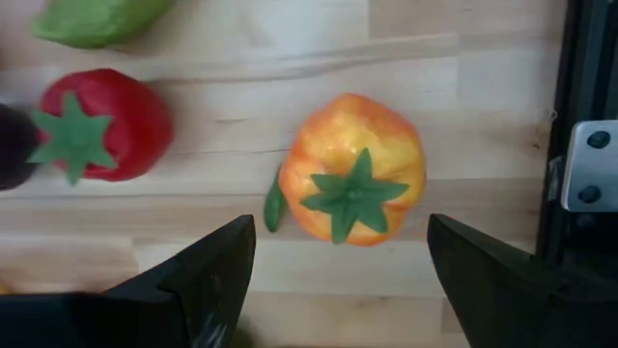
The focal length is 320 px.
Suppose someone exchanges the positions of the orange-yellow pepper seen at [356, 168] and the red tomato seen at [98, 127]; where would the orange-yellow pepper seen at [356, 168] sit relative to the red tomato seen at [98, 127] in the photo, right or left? Left.
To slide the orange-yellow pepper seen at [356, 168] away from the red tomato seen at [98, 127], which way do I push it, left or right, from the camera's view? Right.
